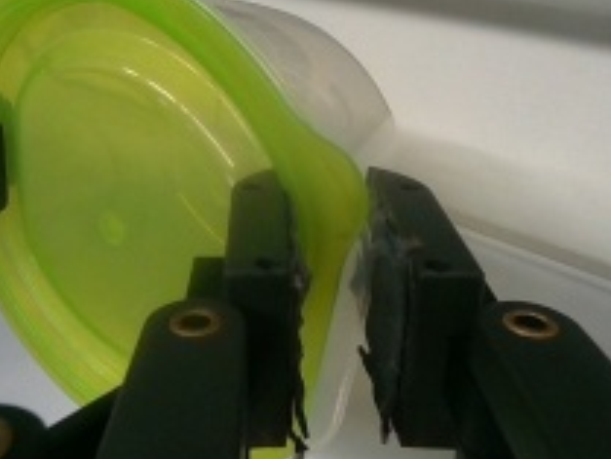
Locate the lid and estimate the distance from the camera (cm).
column 112, row 168, 13.5cm
